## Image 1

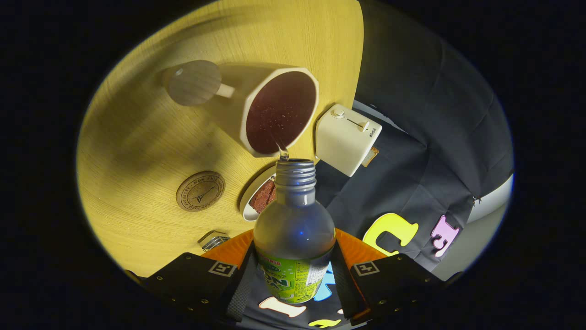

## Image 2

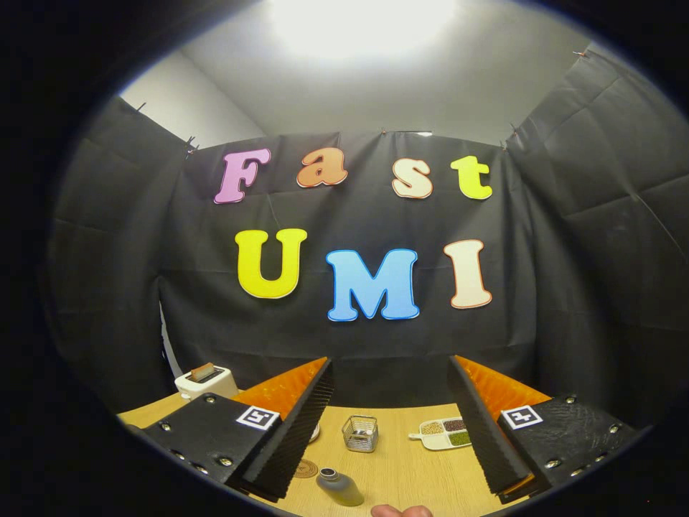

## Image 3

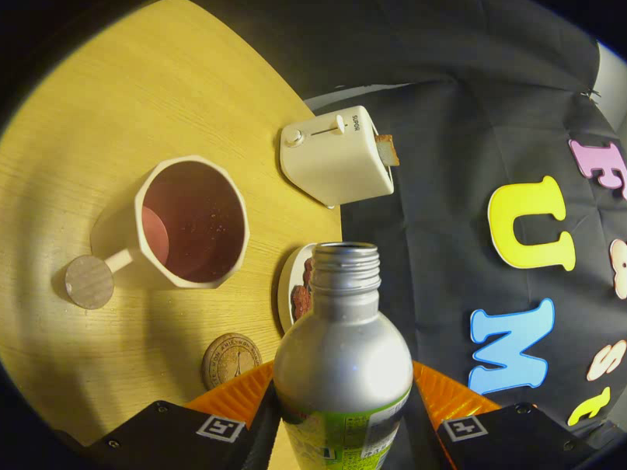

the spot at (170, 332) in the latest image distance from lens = 16.9 cm
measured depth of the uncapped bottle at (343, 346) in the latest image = 8.5 cm
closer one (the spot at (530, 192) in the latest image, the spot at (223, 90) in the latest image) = the spot at (223, 90) in the latest image
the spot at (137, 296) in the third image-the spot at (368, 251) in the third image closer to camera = the spot at (368, 251) in the third image
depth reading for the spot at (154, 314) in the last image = 16.0 cm
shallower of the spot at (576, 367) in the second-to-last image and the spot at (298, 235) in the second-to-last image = the spot at (576, 367) in the second-to-last image
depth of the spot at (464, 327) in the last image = 58.2 cm
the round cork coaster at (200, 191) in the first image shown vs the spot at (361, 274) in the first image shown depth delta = 12.8 cm
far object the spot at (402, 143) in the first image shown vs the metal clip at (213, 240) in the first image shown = the spot at (402, 143) in the first image shown
